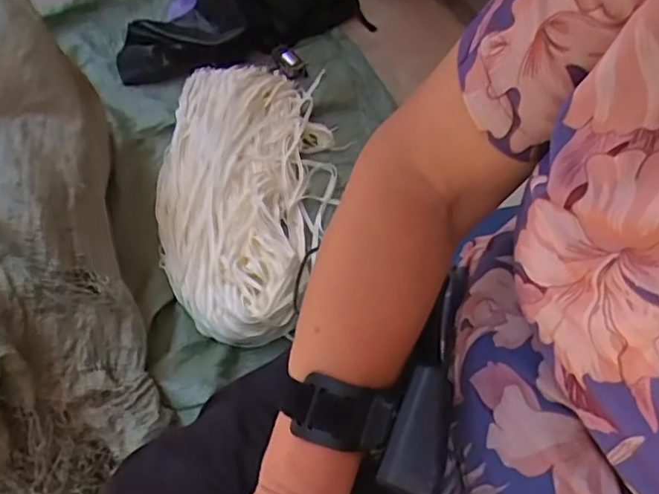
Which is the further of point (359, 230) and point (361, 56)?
point (361, 56)

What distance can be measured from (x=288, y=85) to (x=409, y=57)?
0.980 ft

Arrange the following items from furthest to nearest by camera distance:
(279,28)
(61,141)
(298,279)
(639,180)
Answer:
(279,28) > (298,279) > (61,141) > (639,180)

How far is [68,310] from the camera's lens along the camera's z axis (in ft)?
2.195

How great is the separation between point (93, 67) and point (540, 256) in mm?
1061

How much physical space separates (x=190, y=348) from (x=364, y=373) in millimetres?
479

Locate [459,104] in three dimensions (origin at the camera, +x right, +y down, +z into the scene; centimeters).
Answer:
(6.4, -7.0, 29.1)

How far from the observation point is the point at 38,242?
2.159ft

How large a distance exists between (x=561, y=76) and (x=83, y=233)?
0.592 m

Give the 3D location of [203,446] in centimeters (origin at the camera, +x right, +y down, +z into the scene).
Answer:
(-8.7, 13.9, 40.9)

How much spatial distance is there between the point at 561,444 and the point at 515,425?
0.087ft

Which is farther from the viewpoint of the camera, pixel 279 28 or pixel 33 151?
pixel 279 28

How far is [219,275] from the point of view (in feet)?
2.653

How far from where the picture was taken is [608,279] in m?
0.236

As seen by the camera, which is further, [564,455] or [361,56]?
[361,56]

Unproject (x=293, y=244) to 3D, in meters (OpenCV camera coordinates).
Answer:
(-0.053, -0.003, 0.877)

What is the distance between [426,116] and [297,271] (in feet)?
1.728

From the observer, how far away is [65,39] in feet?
3.629

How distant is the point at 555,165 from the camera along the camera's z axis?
24.9 cm

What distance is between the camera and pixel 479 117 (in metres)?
0.281

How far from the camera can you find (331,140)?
101.0 cm

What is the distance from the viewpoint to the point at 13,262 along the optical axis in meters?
0.656

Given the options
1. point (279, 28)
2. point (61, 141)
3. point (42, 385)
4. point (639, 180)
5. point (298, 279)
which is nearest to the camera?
point (639, 180)
